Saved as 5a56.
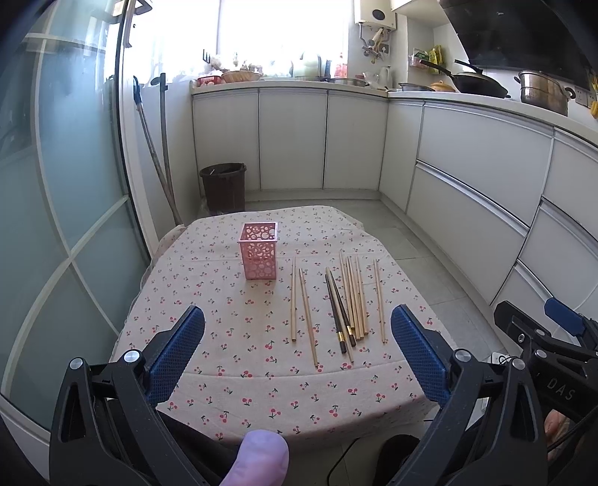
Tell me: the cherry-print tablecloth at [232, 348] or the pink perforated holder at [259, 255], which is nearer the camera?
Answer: The cherry-print tablecloth is nearer the lens.
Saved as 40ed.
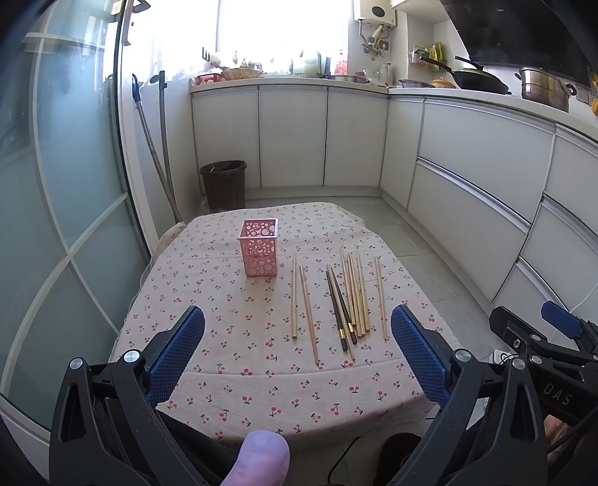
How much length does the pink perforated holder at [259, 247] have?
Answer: I'd guess 4.8 inches.
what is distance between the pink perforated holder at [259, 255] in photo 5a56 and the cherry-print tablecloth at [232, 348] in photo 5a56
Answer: I'd say 7.5 inches.
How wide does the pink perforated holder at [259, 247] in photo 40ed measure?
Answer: Close to 2.8 inches.
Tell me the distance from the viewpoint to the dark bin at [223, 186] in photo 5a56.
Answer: It's roughly 43.6 inches from the lens.
